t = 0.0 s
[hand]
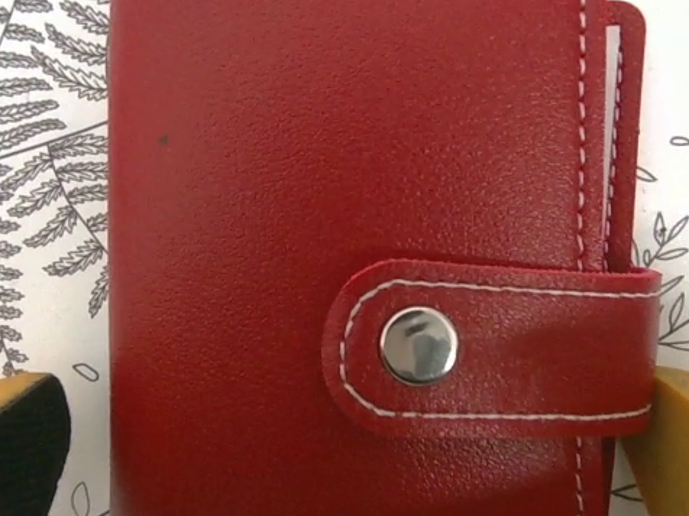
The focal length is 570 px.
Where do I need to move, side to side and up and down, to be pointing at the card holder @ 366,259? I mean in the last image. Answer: right: 0.003 m, up: 0.032 m
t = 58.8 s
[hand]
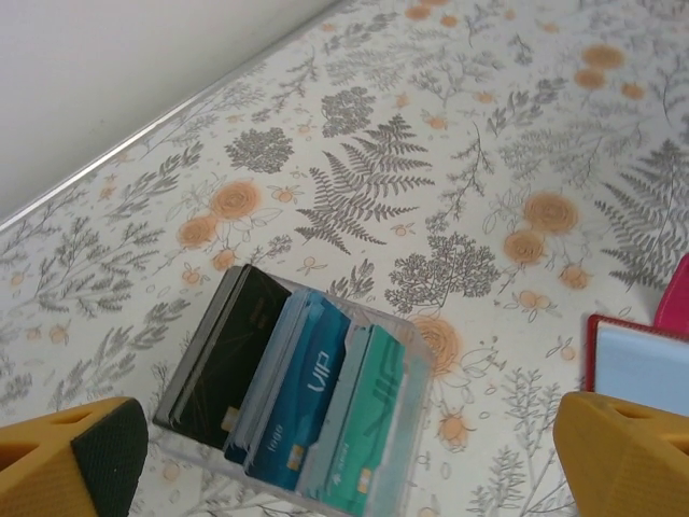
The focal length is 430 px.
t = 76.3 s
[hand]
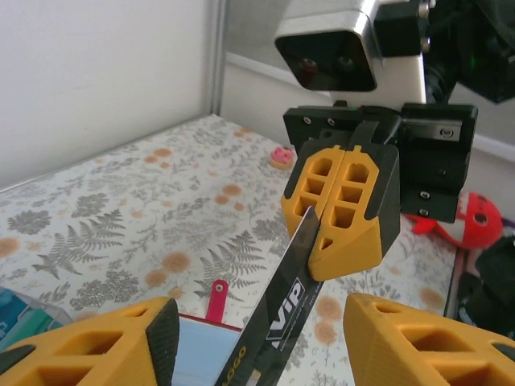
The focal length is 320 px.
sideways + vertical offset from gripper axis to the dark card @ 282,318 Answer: right: 0.010 m, down: 0.036 m
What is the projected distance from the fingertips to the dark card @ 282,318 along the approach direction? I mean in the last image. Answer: 0.031 m
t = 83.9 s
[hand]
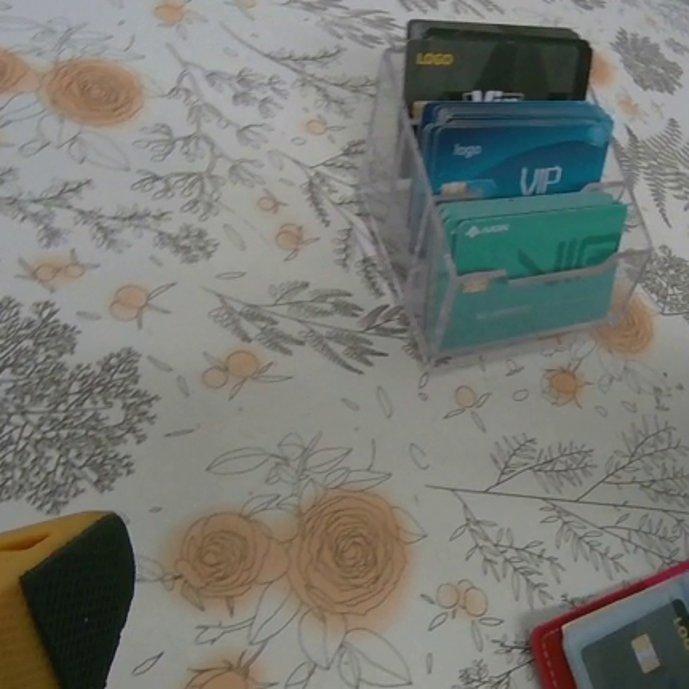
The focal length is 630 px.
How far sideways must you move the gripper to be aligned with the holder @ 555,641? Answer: right: 0.044 m
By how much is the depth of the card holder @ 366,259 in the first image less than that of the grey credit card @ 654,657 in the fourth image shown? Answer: 0.151 m
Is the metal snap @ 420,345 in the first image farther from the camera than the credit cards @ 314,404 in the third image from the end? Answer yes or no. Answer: no
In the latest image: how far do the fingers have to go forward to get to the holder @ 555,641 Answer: 0.077 m
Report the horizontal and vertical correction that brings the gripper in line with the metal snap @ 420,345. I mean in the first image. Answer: right: 0.009 m, up: 0.024 m
